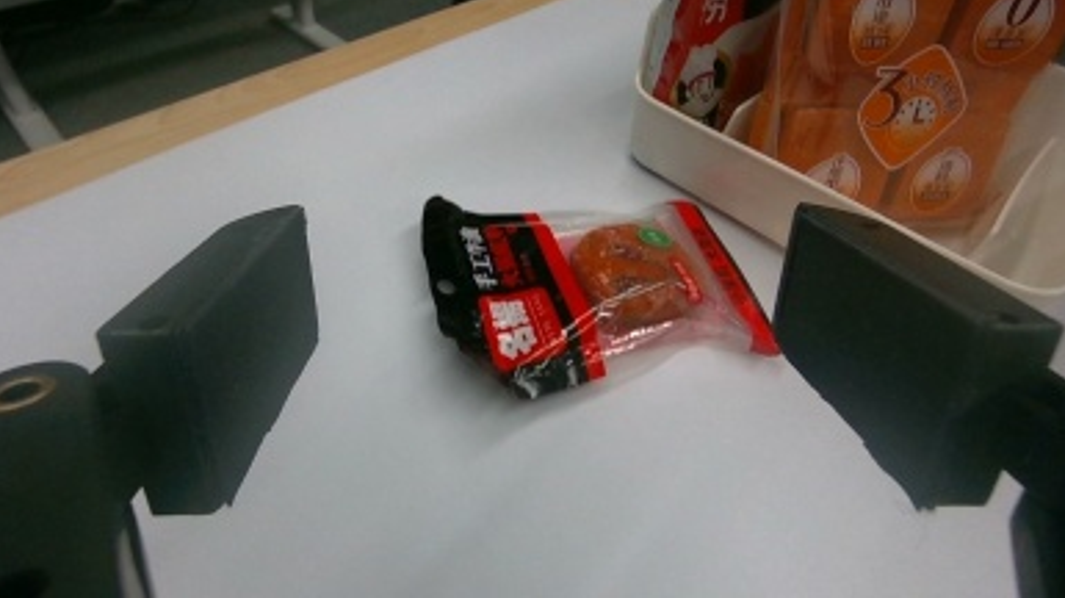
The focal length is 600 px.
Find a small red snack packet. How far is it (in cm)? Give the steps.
Position in the image: (568, 289)
Endpoints: (434, 296), (757, 303)
Apparent span = √((757 - 434)² + (303 - 296)²) = 323 px
Actual span ≈ 14.9 cm
Distance = focal length · actual span / apparent span = 600 · 14.9 / 323 = 27.7 cm
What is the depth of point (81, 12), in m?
1.747
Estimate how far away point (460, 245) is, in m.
0.291
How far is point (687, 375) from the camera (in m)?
0.265
